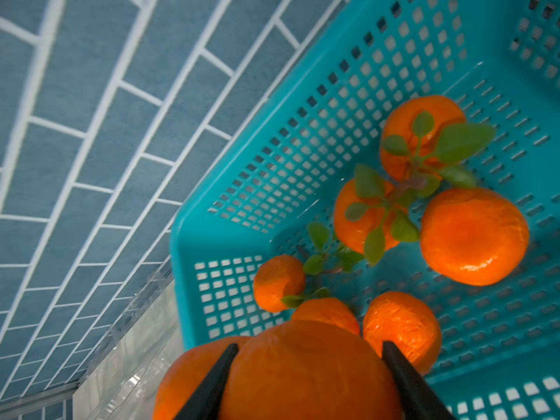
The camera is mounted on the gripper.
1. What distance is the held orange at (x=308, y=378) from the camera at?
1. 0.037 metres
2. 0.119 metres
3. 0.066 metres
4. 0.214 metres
3
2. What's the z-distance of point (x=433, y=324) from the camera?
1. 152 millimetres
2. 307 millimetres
1
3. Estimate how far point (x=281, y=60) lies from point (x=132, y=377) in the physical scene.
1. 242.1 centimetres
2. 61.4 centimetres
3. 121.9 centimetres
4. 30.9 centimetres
2
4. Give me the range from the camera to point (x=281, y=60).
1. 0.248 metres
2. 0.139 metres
1
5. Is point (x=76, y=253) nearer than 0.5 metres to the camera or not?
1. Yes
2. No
1
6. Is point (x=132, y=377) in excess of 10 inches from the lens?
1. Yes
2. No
1
